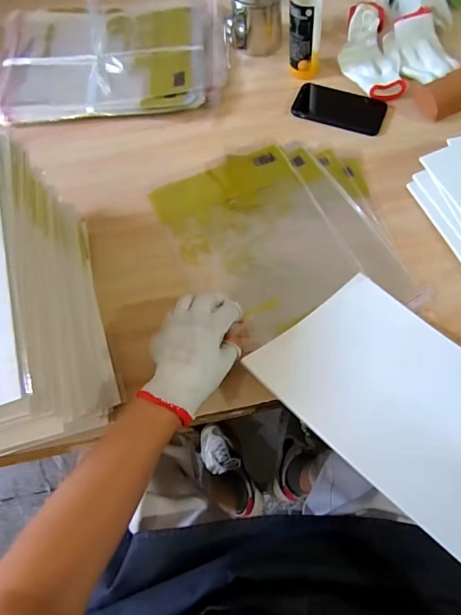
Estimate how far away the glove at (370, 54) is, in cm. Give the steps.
Endpoints: (357, 3), (389, 102)
Actual size ≈ 17.9 cm
Size in pixels = √((389 - 357)² + (102 - 3)²) = 104 px
Focal length ≈ 410 px
Distance from the camera = focal length × actual size / size in pixels = 410 × 17.9 / 104 = 70.6 cm
